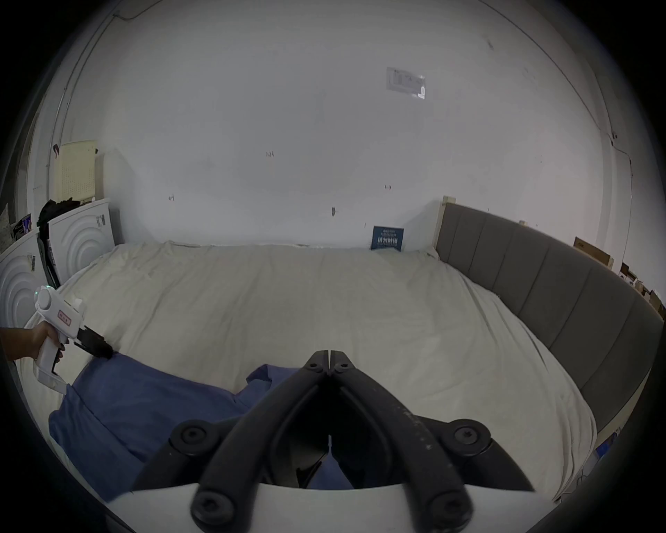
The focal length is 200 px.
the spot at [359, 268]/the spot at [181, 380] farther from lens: the spot at [359, 268]
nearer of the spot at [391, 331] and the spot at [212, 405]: the spot at [212, 405]
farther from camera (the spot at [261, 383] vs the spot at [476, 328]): the spot at [476, 328]
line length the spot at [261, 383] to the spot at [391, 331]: 305mm
